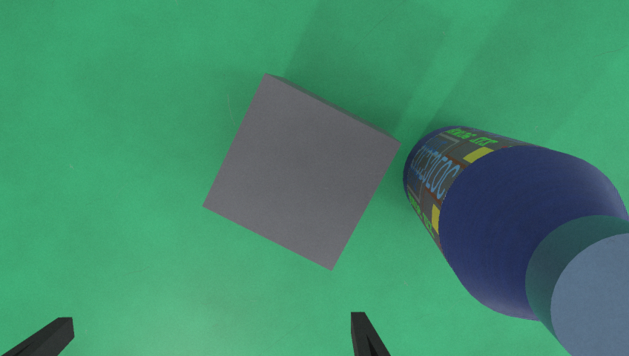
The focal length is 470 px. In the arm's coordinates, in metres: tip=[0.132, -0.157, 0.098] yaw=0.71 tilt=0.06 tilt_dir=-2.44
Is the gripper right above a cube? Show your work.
Cube: pixel (301, 170)
Where the gripper would land: (277, 202)
Error right in the picture ≈ 0.017 m
Error up in the picture ≈ 0.026 m
Picture right, in the arm's axes = (cos(yaw), sin(yaw)) = (cos(0.71), sin(0.71)) = (0.758, 0.652)
Picture up, in the arm's axes = (-sin(yaw), cos(yaw)) = (-0.652, 0.758)
Move = error right × picture right + error up × picture up = 0.017 × (0.758, 0.652) + 0.026 × (-0.652, 0.758) = (-0.004, 0.031) m
Goal = tip + move = (0.132, -0.157) + (-0.004, 0.031) = (0.128, -0.126) m
Length of the move = √((-0.004)² + 0.031²) = 0.031 m
Lined up (within 0.02 m)? 0.031 ≥ 0.02, so no
